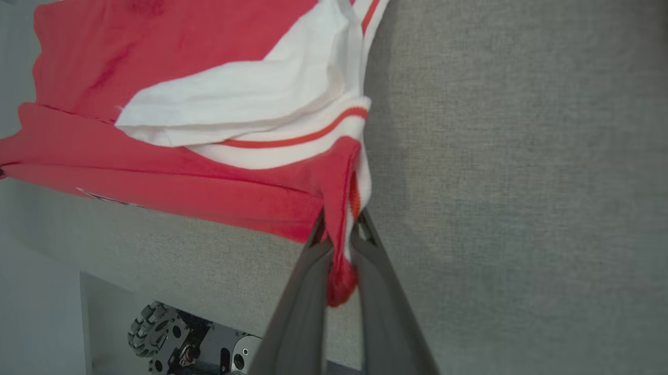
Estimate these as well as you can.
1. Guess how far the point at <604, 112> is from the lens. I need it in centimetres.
10.9 cm
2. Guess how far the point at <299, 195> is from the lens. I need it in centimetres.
13.9 cm
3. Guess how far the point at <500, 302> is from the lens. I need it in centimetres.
12.3 cm
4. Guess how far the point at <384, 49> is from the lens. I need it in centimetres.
14.2 cm
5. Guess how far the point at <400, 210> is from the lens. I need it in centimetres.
14.0 cm
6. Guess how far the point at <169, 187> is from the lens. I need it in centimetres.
17.2 cm
